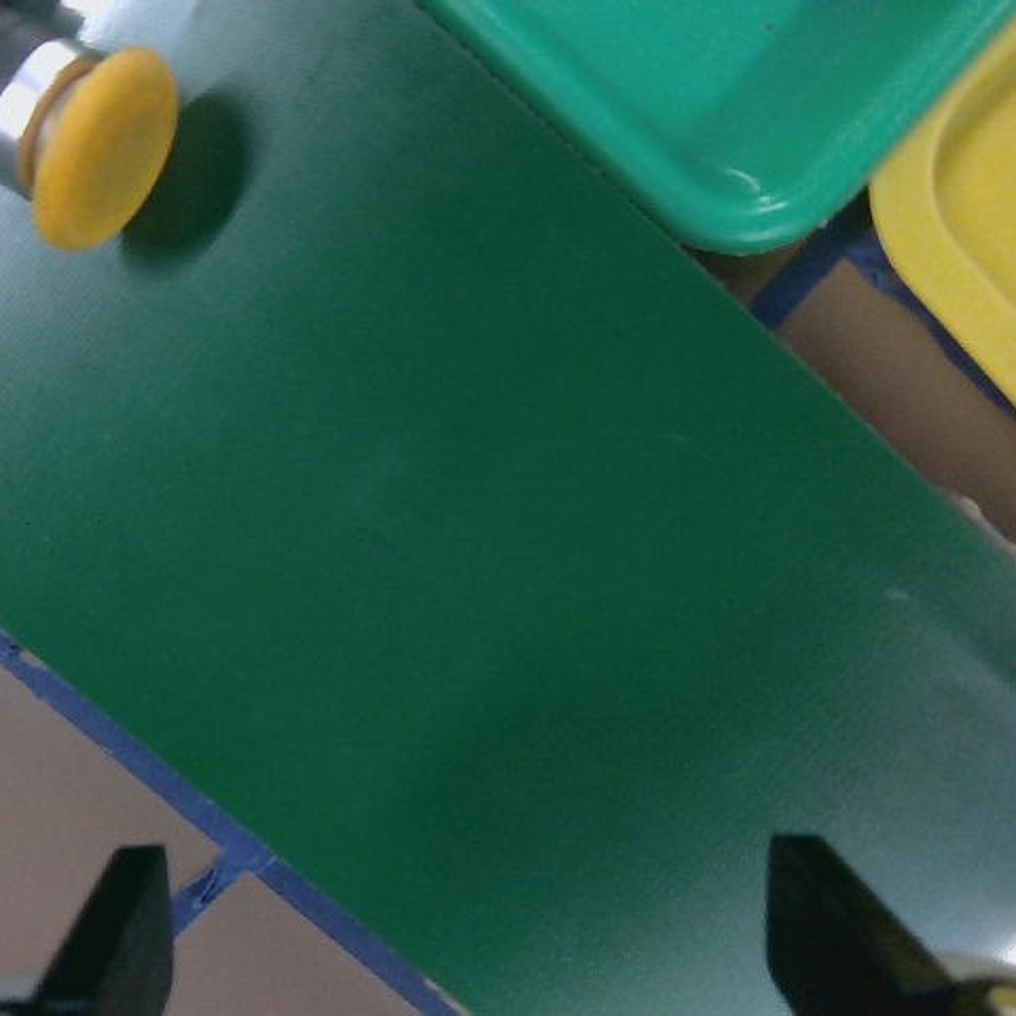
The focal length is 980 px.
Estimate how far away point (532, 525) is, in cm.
20.1
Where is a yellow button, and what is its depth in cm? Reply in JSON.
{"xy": [111, 136], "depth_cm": 16.5}
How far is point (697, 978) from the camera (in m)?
0.22
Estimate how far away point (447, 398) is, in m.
0.20
